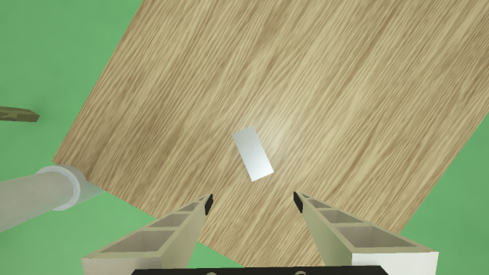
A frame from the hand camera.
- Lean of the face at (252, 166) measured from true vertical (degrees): 79 degrees
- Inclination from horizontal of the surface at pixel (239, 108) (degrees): 0 degrees
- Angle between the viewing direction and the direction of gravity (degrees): 3 degrees
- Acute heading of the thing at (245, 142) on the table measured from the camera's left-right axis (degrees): 66 degrees
